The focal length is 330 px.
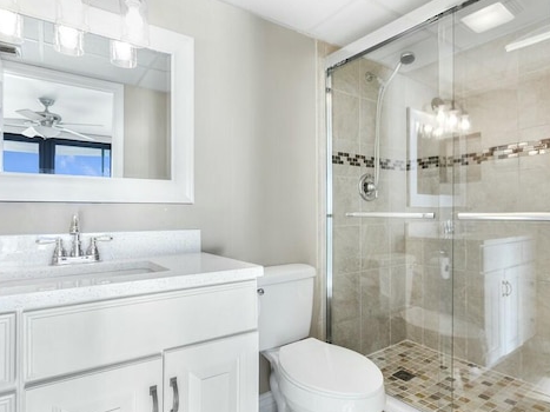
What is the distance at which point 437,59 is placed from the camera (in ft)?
5.85

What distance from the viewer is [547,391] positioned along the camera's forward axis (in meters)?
1.67

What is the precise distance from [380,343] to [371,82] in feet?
5.37

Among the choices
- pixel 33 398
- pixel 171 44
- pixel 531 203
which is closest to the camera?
pixel 33 398

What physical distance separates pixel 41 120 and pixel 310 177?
1.29 m

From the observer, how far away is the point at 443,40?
1702mm

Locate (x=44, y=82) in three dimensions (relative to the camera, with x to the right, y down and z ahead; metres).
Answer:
(-0.86, -0.46, 1.30)

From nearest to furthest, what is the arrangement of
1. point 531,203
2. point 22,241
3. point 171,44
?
point 22,241, point 171,44, point 531,203

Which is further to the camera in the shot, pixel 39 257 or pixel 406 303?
pixel 406 303

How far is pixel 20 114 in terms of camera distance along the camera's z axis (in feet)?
4.12

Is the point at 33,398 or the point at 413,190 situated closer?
the point at 33,398

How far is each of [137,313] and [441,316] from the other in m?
1.71

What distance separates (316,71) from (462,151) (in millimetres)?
1020

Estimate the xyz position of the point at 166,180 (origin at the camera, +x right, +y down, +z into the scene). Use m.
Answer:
(-0.48, -0.11, 1.51)

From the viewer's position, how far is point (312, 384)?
1.21m

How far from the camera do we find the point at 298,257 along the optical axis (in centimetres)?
192

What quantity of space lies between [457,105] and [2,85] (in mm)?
2143

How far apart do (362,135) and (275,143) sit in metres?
0.62

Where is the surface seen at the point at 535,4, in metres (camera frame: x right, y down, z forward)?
(1.22, -0.94, 1.51)

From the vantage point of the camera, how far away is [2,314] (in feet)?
2.55

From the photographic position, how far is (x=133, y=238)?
4.58 ft

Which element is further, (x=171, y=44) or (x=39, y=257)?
(x=171, y=44)

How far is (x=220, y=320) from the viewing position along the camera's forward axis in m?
1.07
